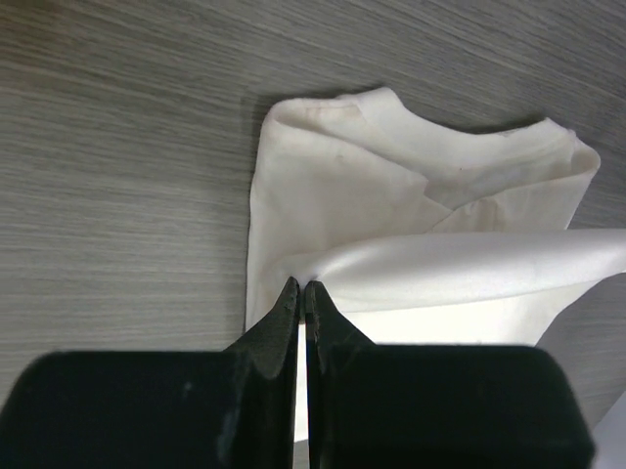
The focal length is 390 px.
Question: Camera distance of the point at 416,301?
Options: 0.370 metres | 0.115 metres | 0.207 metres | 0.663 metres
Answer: 0.207 metres

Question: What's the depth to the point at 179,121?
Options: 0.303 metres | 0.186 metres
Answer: 0.186 metres

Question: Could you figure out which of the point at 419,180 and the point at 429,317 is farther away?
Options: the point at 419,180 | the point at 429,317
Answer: the point at 429,317

